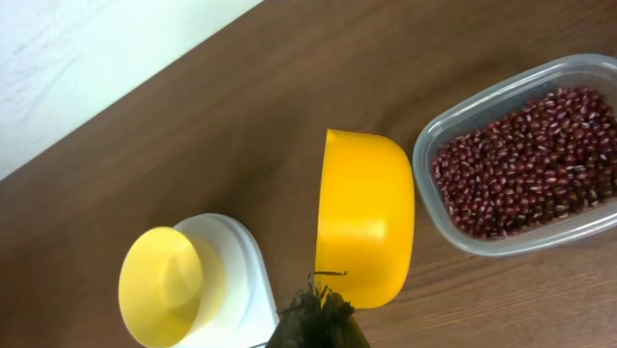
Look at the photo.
Q1. What is the distance between the camera and the spot at pixel x=291, y=238? [centimetres]
A1. 40.7 centimetres.

Q2. Which is farther out, the spot at pixel x=295, y=251 or the spot at pixel x=611, y=261?
A2. The spot at pixel x=295, y=251.

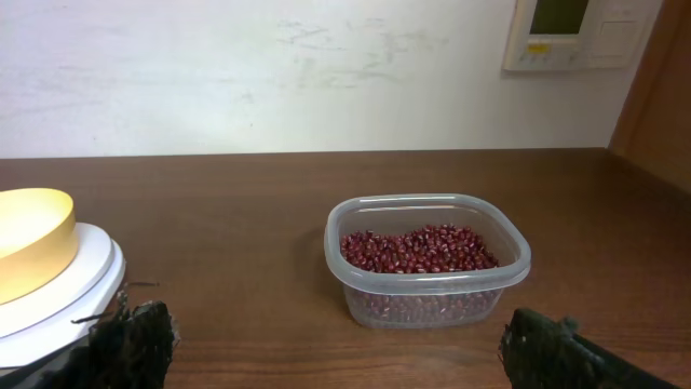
Q3. What is the distance between the camera and the spot at pixel x=176, y=144? [centimetres]
A3. 60.5 centimetres.

Q4. Which is farther out, the spot at pixel x=244, y=266 or the spot at pixel x=286, y=71?
A4. The spot at pixel x=286, y=71.

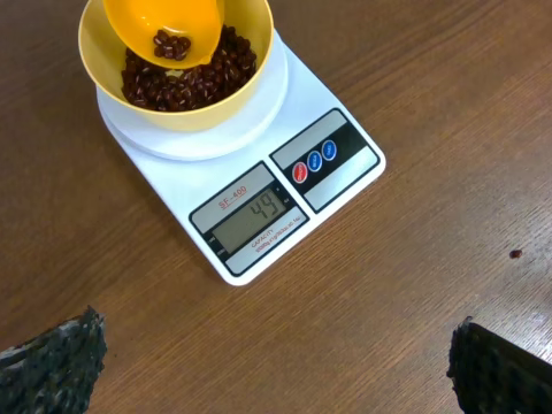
Q5. What is the distance between the camera and the spot at pixel x=130, y=165? [centimetres]
A5. 29.6 centimetres.

Q6. Which is farther out, the spot at pixel x=145, y=52 or the spot at pixel x=91, y=124?
A6. The spot at pixel x=91, y=124.

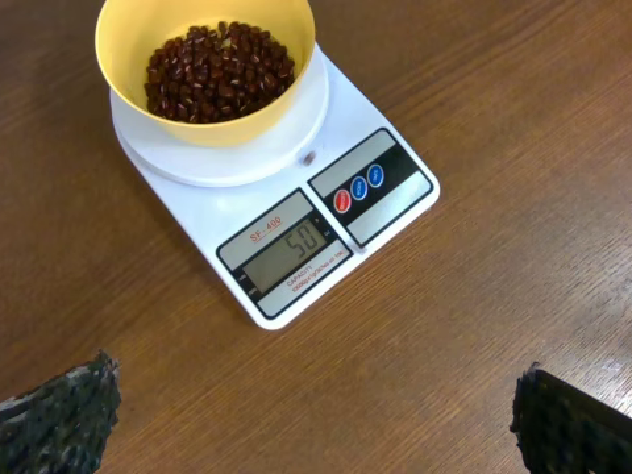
Q7. What is the distance between the camera and the spot at pixel x=562, y=253? [centimetres]
A7. 29.4 centimetres.

Q8. Which is farther out, the spot at pixel x=439, y=296 or the spot at pixel x=345, y=36?
A8. The spot at pixel x=345, y=36.

